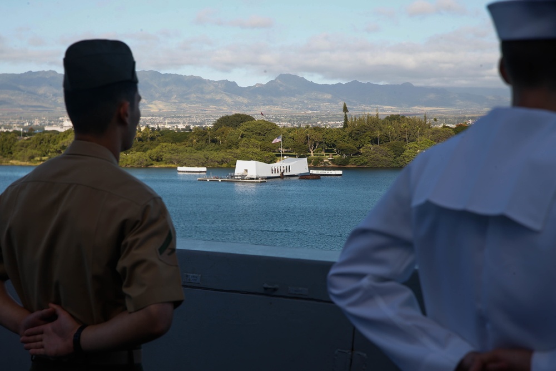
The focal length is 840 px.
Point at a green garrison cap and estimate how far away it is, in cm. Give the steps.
Pixel: (98, 64)
Opposite edges: (64, 69), (134, 60)
Span in pixels = sqrt((134 - 64)^2 + (69 - 60)^2) = 71 px
Real span ≈ 18.0 cm
Depth = focal length * real span / span in pixels = 840 * 18.0 / 71 = 213.0 cm
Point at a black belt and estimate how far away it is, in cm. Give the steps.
Pixel: (98, 358)
Opposite edges: (32, 360), (142, 356)
Span in pixels = sqrt((142 - 32)^2 + (360 - 356)^2) = 110 px
Real span ≈ 28.1 cm
Depth = focal length * real span / span in pixels = 840 * 28.1 / 110 = 214.6 cm
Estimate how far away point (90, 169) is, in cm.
213.2
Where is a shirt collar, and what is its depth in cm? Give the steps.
Pixel: (90, 151)
Opposite edges: (69, 146), (117, 161)
Span in pixels = sqrt((117 - 69)^2 + (161 - 146)^2) = 50 px
Real span ≈ 12.9 cm
Depth = focal length * real span / span in pixels = 840 * 12.9 / 50 = 216.7 cm
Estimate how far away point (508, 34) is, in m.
1.70
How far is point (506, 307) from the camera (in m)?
1.66
